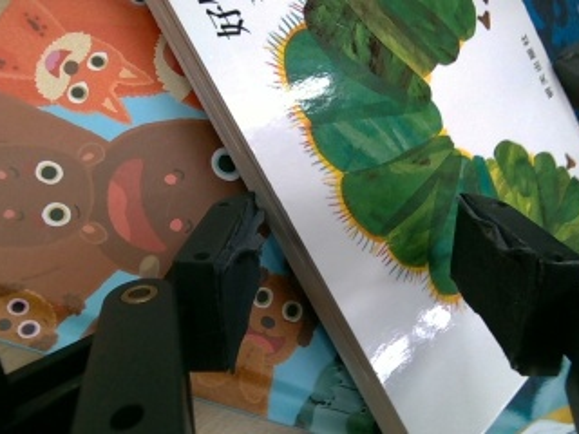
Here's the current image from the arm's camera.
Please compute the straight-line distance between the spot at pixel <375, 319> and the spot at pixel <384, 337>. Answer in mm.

5 mm.

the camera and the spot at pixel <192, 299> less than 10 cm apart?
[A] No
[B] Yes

[B]

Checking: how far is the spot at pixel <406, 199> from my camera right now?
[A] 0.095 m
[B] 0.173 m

[A]

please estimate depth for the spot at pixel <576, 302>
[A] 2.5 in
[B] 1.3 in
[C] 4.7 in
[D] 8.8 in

[A]

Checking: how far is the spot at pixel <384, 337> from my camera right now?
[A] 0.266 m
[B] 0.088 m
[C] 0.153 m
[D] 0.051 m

[B]

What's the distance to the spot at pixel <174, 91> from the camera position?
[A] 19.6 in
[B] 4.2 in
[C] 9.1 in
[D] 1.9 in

[B]

